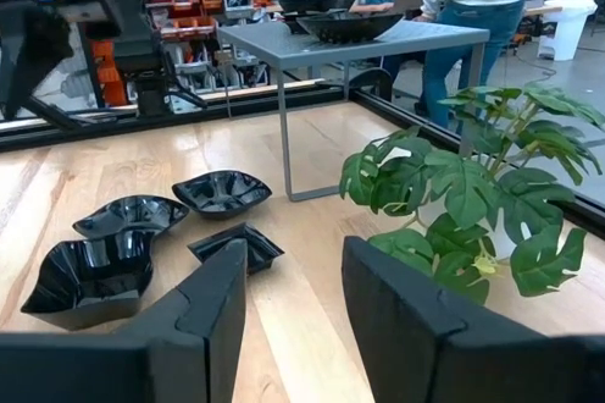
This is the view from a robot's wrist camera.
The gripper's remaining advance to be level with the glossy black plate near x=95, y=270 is 191 mm.
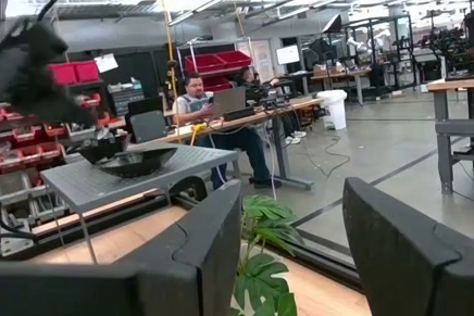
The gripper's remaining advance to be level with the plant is 212 mm.
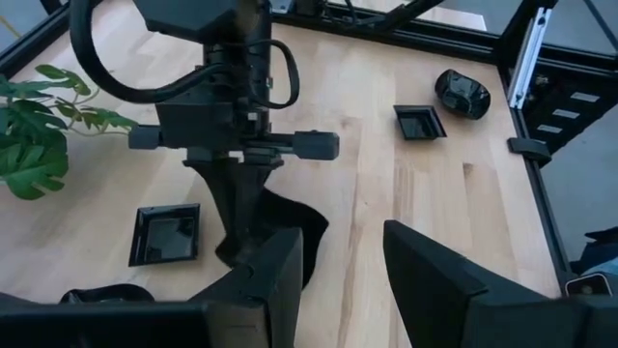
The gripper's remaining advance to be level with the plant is 194 mm.
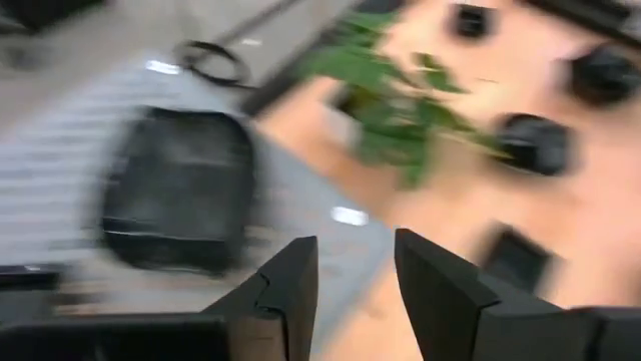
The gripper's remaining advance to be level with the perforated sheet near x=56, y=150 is 96 mm.
